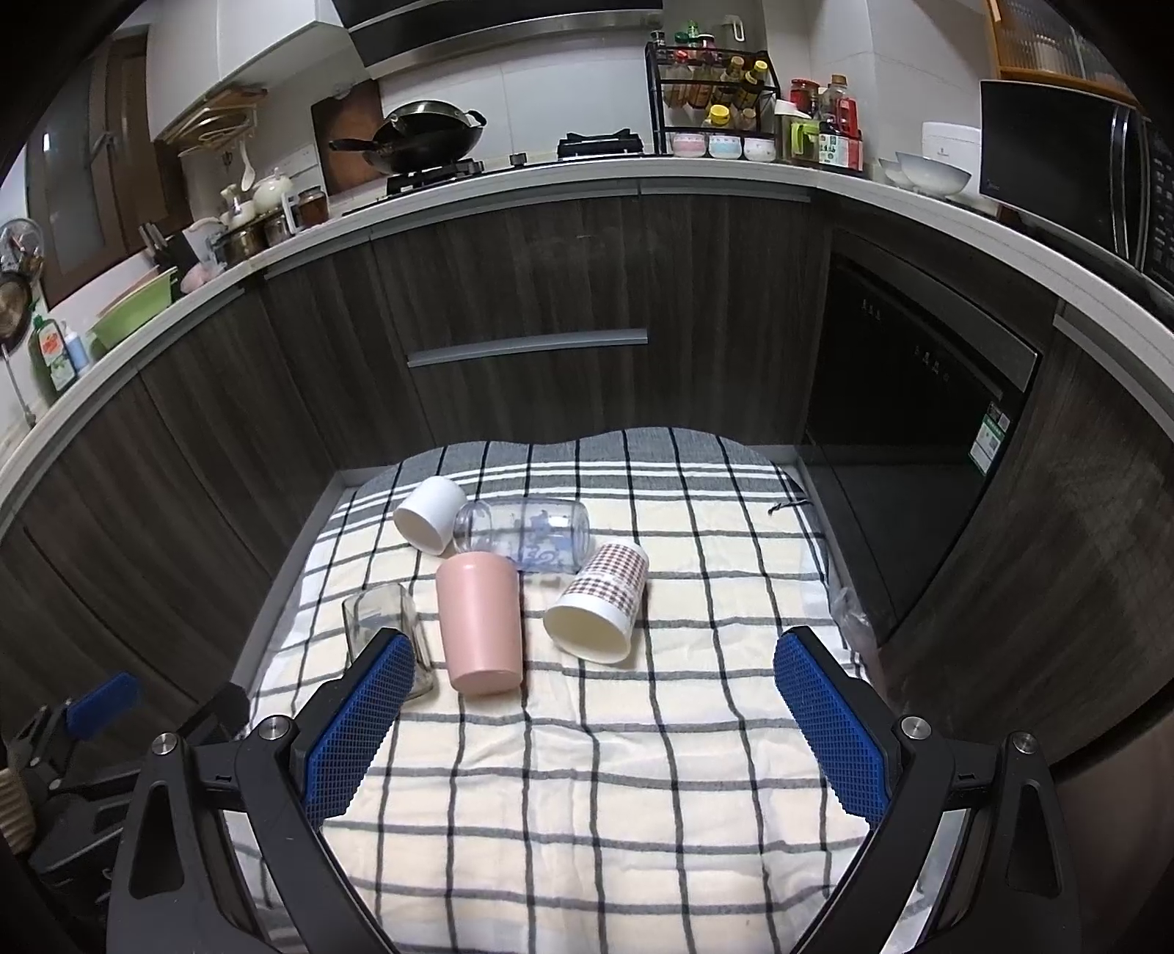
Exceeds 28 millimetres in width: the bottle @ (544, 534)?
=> Yes.
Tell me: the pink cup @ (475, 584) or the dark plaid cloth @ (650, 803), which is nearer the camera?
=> dark plaid cloth
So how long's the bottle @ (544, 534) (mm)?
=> 133
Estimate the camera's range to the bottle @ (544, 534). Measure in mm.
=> 416
